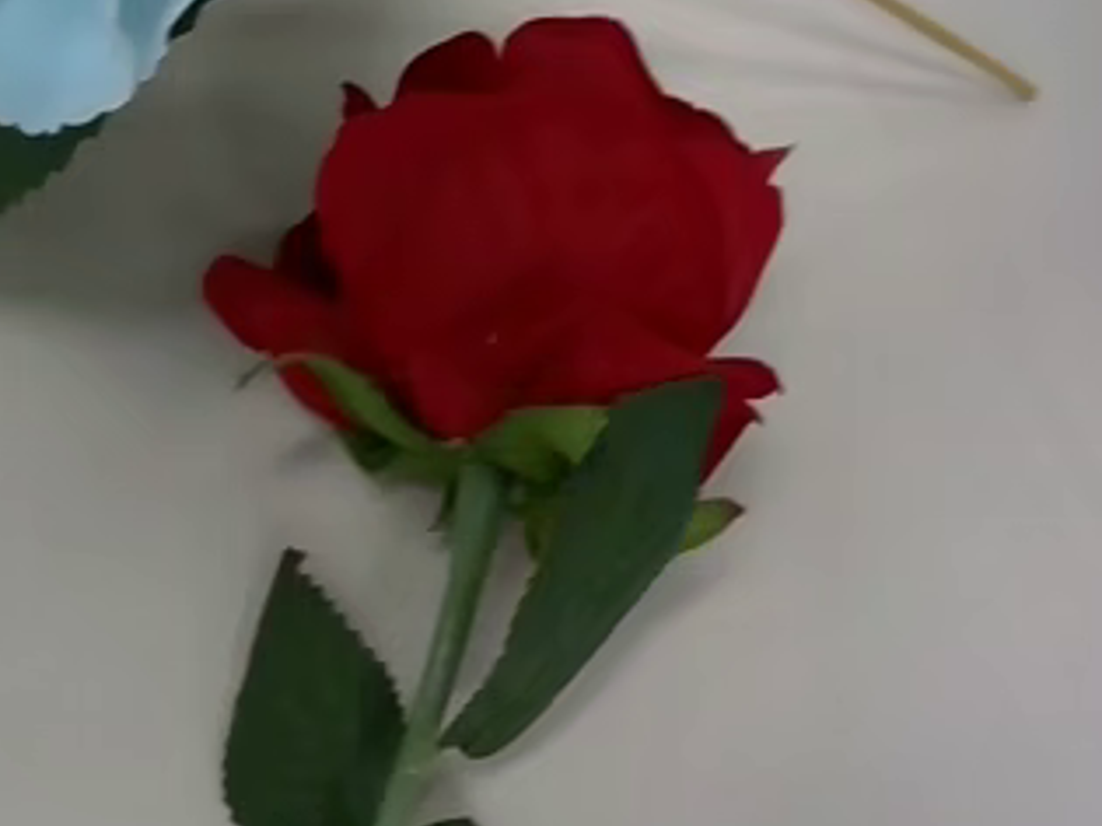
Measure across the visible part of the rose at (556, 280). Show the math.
Physical size ≈ 6.2 cm
Edge pixels: (344, 114), (682, 380)
Apparent size = √((682 - 344)² + (380 - 114)²) = 430 px
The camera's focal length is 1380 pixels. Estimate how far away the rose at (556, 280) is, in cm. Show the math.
Depth = focal length · physical size / apparent size = 1380 · 6.2 / 430 = 19.9 cm
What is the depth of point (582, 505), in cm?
20.0
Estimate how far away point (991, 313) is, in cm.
29.8
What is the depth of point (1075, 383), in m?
0.301
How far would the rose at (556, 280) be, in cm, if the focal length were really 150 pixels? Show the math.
Depth = focal length · physical size / apparent size = 150 · 6.2 / 430 = 2.2 cm
